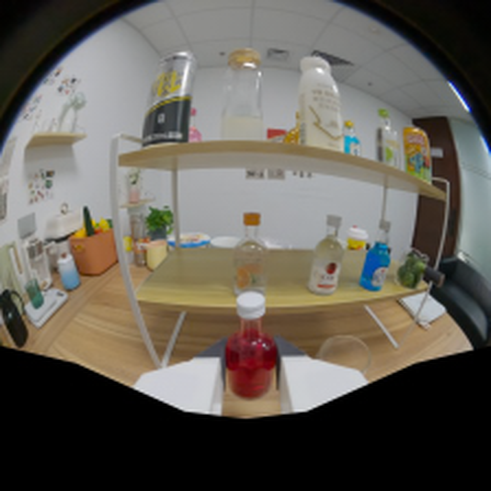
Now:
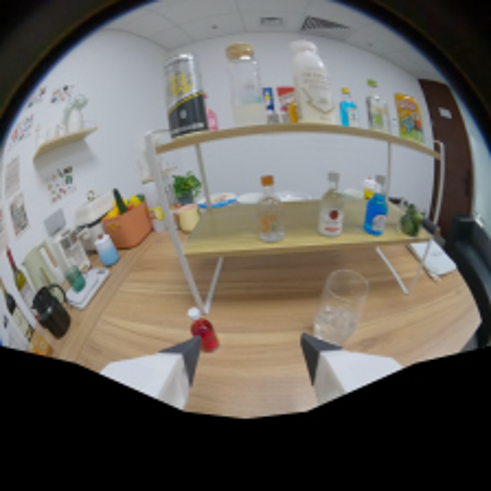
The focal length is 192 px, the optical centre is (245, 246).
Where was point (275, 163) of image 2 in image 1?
[254, 208]
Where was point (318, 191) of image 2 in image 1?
[295, 241]
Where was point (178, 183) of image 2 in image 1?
[154, 216]
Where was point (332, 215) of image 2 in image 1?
[328, 269]
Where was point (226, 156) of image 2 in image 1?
[206, 196]
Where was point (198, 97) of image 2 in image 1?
[184, 102]
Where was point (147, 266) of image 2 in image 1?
[106, 300]
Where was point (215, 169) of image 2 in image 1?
[193, 208]
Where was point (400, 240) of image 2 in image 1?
[399, 294]
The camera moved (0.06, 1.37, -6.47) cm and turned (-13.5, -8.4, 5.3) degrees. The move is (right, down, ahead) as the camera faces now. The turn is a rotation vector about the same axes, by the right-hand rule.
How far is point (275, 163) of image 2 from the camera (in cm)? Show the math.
In image 1: (254, 208)
Lens distortion: too large to triangulate
Depth ≈ 187.6 cm
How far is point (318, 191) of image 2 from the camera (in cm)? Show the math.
In image 1: (295, 241)
Lens distortion: too large to triangulate
Depth ≈ 199.5 cm
